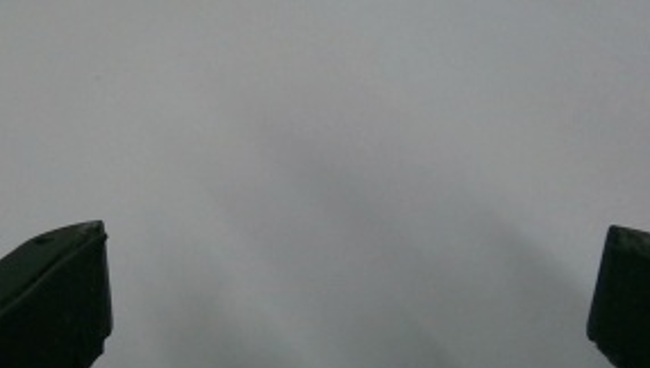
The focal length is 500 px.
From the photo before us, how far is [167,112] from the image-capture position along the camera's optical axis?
6.86 inches

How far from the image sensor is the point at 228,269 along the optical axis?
14.0 cm

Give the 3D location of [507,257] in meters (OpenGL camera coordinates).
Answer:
(0.052, -0.021, -0.142)

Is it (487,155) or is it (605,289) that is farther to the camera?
(487,155)

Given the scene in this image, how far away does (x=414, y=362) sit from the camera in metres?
0.13

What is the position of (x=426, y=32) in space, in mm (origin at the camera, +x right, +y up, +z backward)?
(39, 59, -197)

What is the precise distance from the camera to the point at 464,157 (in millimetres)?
163

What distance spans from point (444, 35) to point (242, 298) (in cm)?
12.9

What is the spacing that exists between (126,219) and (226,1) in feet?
0.36

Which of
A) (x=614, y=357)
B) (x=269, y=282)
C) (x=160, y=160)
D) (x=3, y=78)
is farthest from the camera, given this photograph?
(x=3, y=78)

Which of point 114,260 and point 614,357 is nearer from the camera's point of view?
point 614,357

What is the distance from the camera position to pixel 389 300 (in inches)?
5.32

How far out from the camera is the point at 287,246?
0.474ft

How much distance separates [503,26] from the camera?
199 millimetres

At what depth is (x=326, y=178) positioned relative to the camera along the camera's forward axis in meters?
0.16

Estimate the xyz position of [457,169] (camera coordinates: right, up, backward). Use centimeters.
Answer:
(4.2, 0.5, -16.0)

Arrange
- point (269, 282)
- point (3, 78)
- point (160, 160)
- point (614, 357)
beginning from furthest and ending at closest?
1. point (3, 78)
2. point (160, 160)
3. point (269, 282)
4. point (614, 357)

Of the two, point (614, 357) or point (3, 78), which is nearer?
point (614, 357)

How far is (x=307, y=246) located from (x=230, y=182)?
0.111 feet

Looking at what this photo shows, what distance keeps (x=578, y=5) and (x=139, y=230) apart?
190 mm

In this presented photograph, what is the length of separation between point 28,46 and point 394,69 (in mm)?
146

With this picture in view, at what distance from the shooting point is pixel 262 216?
150mm

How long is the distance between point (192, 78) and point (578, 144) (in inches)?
5.36
